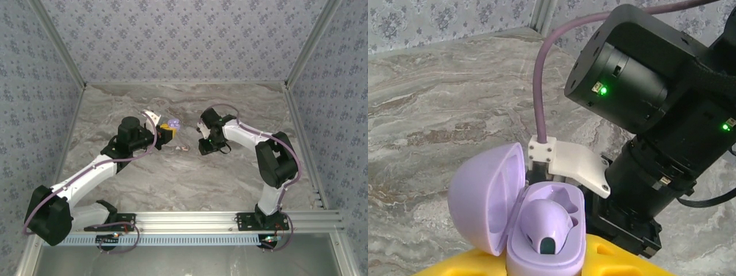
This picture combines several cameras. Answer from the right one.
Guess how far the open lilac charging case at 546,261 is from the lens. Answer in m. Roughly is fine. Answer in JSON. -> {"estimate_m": 0.07}
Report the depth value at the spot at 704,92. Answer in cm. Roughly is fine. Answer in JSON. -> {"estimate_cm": 19}
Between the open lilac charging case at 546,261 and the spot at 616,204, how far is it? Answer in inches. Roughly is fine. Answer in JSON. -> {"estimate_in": 7}
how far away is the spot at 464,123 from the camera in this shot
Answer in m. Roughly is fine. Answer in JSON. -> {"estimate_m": 0.44}
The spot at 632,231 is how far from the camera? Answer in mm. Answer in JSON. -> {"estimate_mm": 221}
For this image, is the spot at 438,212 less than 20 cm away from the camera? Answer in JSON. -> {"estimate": false}
